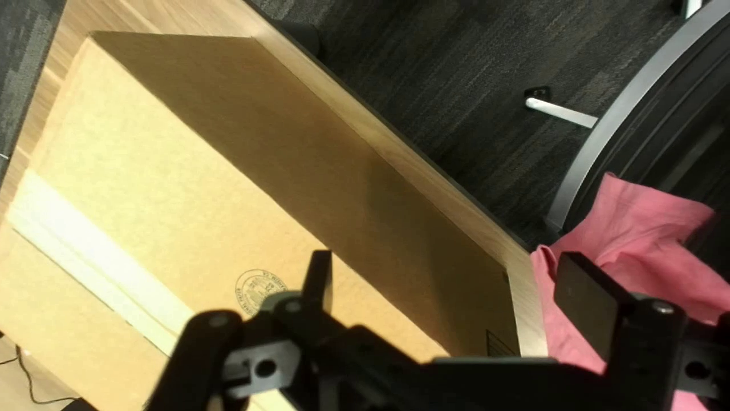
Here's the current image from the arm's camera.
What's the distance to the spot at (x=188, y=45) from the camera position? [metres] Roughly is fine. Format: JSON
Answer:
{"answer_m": 0.40}
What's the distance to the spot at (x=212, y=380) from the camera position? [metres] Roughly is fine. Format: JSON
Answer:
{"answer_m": 0.09}
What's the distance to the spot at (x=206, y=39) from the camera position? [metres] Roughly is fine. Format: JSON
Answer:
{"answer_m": 0.44}
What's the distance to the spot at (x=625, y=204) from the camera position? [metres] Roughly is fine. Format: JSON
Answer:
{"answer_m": 0.29}
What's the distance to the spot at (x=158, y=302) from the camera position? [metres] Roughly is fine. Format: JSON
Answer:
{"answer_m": 0.38}
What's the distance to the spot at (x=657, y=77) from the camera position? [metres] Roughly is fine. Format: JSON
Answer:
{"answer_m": 0.63}
